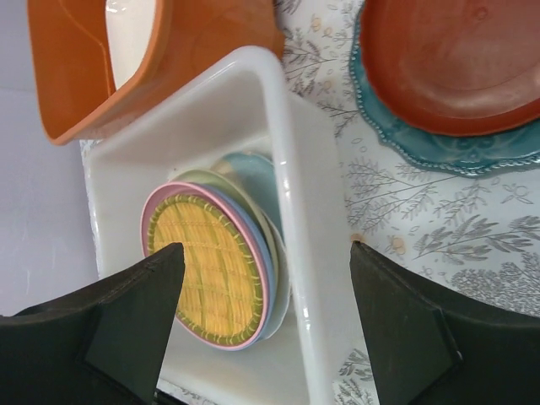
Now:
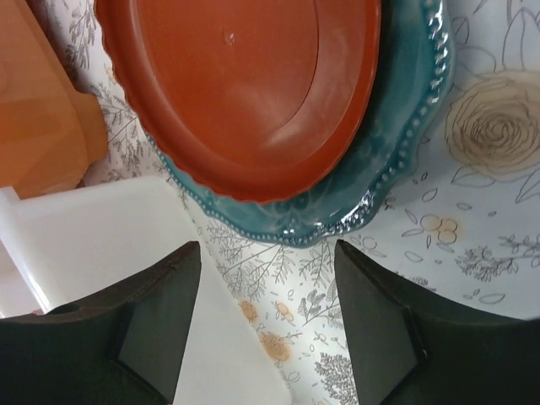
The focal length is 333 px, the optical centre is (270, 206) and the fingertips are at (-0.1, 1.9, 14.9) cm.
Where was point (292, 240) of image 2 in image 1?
[464, 170]
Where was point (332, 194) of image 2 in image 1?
[522, 139]
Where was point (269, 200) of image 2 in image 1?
[461, 134]
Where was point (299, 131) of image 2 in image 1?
[508, 92]
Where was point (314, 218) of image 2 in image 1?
[498, 155]
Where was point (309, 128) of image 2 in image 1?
[520, 90]
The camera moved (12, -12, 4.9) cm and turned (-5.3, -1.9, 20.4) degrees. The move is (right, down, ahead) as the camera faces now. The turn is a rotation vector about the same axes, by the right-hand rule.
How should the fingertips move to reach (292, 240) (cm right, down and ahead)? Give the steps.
Same point in image 1: (464, 170)
Lens distortion: small
Without the rotation = (464, 170) rotated by (5.3, 1.9, -20.4) degrees = (452, 67)
Shift in y = 67 - 240 = -173 px
Pixels from centre = 67 - 206 = -139 px
Depth = (focal length * move down - pixels from centre * move ahead) / shift = (333 * (-12) - (-139) * 4.9) / (-173) = (-3996 - (-681.1)) / (-173) = -3314.9 / (-173) = 19.2 cm
Right of the camera = (x - centre x) * depth / focal length = (292 - 270) * 19.2 / 333 = 1.3 cm
Down from the camera = (y - centre y) * depth / focal length = (240 - 206) * 19.2 / 333 = 2.0 cm
Offset = (right, down, depth) - fingertips = (1.3, 2.0, 19.2) - (-0.1, 1.9, 14.9) = (1.4, 0.1, 4.3) cm
Is that point where the fingertips would close? no
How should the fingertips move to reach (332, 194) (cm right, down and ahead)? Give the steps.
Same point in image 1: (522, 139)
Lens distortion: small
Without the rotation = (522, 139) rotated by (5.3, 1.9, -20.4) degrees = (502, 13)
Shift in y = 13 - 194 = -181 px
Pixels from centre = 13 - 206 = -193 px
Depth = (focal length * move down - pixels from centre * move ahead) / shift = (333 * (-12) - (-193) * 4.9) / (-181) = (-3996 - (-945.7)) / (-181) = -3050.3 / (-181) = 16.9 cm
Right of the camera = (x - centre x) * depth / focal length = (332 - 270) * 16.9 / 333 = 3.1 cm
Down from the camera = (y - centre y) * depth / focal length = (194 - 206) * 16.9 / 333 = -0.6 cm
Offset = (right, down, depth) - fingertips = (3.1, -0.6, 16.9) - (-0.1, 1.9, 14.9) = (3.2, -2.5, 2.0) cm
Is that point where the fingertips would close? no
